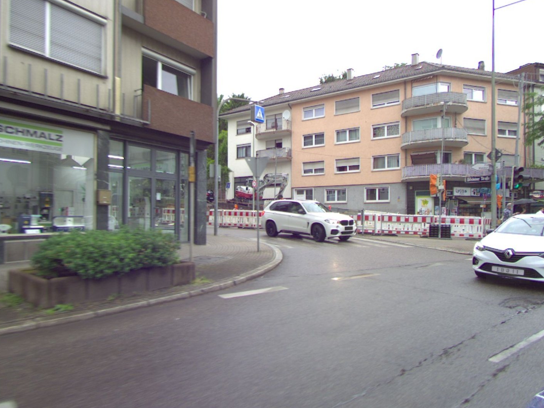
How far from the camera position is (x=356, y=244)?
15.1m

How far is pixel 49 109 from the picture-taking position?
28.9ft

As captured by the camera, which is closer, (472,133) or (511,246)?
(511,246)

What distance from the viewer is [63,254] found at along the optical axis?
517 cm

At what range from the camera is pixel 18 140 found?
8.46m

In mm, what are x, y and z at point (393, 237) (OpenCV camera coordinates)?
(5613, 1507, 18257)

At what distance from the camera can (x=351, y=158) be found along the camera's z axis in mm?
36732

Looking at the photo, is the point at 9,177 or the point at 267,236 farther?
the point at 267,236

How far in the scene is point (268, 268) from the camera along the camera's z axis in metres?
8.84

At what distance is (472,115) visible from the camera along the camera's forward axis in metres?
33.5

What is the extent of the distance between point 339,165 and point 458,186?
34.5ft

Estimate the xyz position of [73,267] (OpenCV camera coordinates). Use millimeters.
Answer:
(-2763, 858, 5120)

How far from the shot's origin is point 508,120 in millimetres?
34997

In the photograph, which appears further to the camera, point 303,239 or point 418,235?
point 418,235

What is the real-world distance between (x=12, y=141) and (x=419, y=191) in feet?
102

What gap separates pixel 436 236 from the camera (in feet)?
61.2

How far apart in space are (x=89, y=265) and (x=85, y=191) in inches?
224

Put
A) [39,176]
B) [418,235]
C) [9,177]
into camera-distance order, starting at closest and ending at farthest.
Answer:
[9,177] < [39,176] < [418,235]

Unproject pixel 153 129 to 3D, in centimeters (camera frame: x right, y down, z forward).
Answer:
(-361, -218, 1134)

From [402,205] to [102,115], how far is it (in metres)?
29.1

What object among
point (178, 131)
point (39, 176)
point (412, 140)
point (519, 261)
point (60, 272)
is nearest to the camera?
point (60, 272)

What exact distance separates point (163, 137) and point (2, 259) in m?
5.54

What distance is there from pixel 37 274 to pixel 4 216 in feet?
27.8
